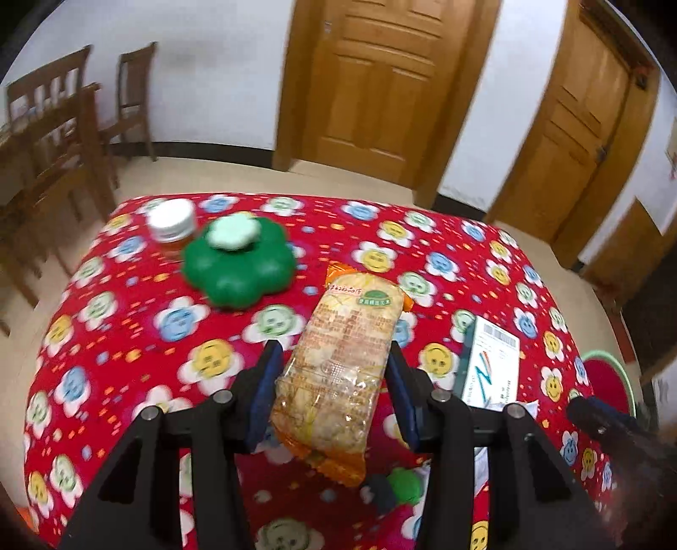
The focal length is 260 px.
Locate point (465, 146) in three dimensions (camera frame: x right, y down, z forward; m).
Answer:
(0.686, -0.707, 1.125)

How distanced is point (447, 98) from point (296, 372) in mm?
1559

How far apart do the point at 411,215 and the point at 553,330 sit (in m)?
0.225

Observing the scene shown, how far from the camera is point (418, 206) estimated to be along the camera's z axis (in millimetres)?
1458

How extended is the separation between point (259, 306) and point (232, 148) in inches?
62.21

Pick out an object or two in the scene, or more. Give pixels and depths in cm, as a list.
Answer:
- green flower-shaped container (236, 262): 18.0 cm
- box (491, 364): 15.9 cm
- red smiley tablecloth (127, 339): 14.2 cm
- white-capped jar (174, 224): 17.4 cm

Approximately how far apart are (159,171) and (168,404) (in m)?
1.788

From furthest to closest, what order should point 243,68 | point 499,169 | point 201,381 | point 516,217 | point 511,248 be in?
point 516,217 → point 499,169 → point 243,68 → point 511,248 → point 201,381

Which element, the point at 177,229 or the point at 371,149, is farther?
the point at 371,149

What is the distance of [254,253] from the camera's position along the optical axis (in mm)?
188

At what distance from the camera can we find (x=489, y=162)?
1.148m

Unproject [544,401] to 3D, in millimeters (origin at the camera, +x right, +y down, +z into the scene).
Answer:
(188, 109, 158)

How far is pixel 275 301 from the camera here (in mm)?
191

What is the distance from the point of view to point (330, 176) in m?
1.516

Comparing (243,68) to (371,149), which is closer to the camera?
(243,68)

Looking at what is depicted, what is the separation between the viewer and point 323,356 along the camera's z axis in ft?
0.338

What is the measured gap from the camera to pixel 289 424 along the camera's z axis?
8.9 centimetres

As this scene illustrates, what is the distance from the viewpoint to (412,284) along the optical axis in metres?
0.223
